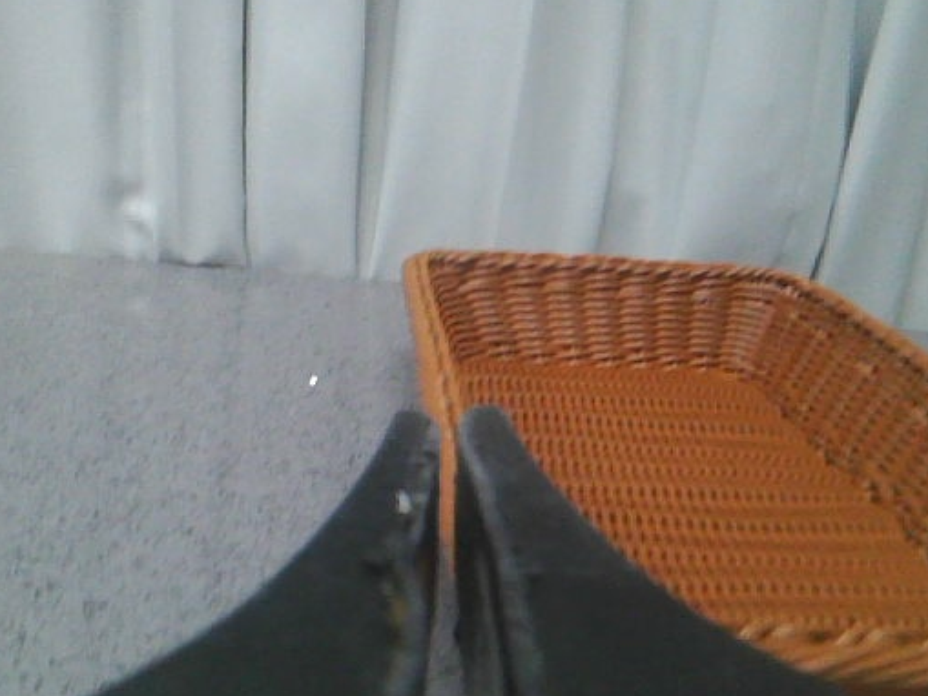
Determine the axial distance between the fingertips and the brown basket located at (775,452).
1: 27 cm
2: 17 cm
1: 27 cm
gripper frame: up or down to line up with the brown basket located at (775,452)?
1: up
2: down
2: down
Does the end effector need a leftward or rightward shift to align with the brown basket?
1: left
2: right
2: right
